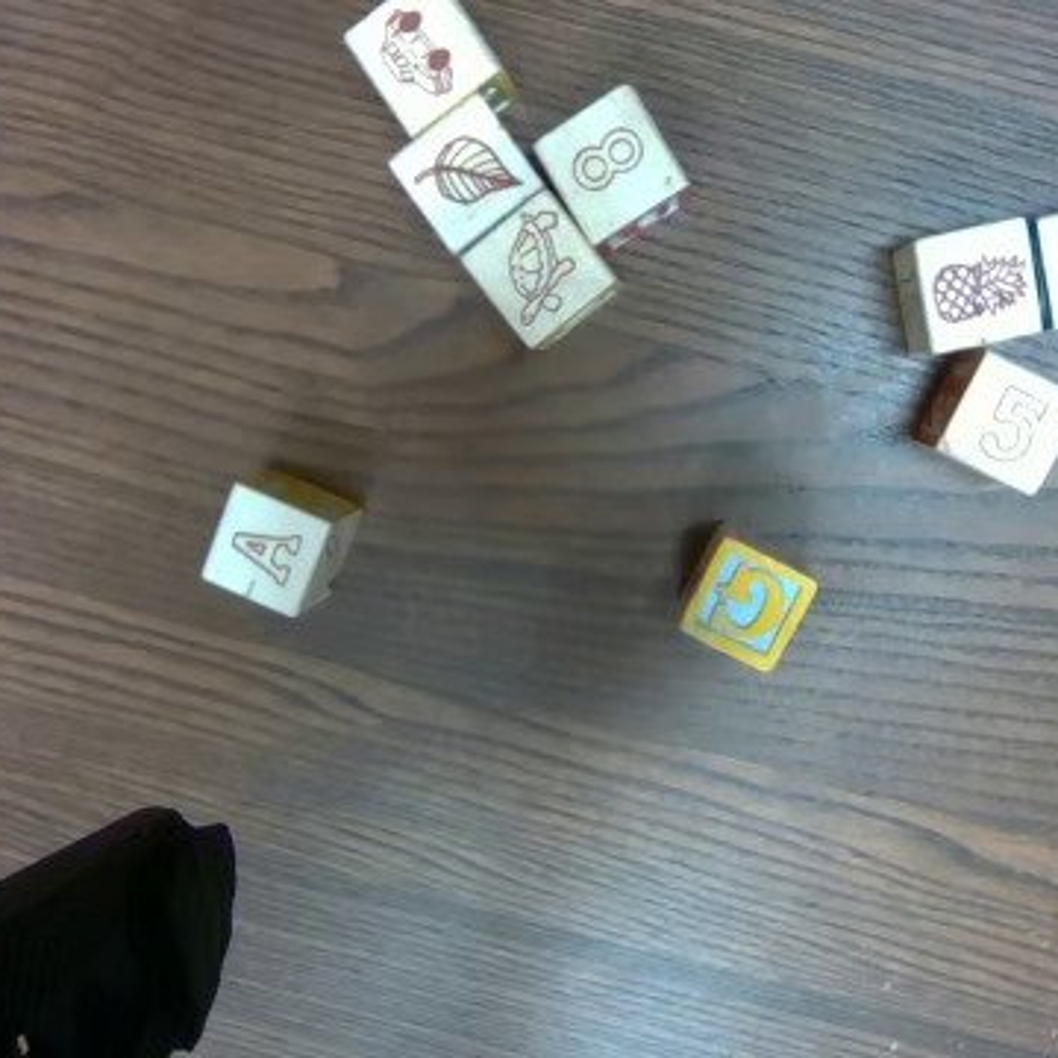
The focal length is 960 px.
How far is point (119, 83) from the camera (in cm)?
27.5
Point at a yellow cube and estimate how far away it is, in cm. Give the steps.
Pixel: (753, 592)
Edge pixels: (695, 576), (796, 631)
Apparent size = √((796 - 695)² + (631 - 576)²) = 115 px
Physical size ≈ 3.2 cm
Depth = focal length · physical size / apparent size = 960 · 3.2 / 115 = 26.7 cm
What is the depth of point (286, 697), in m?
0.306
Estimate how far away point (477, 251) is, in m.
0.251
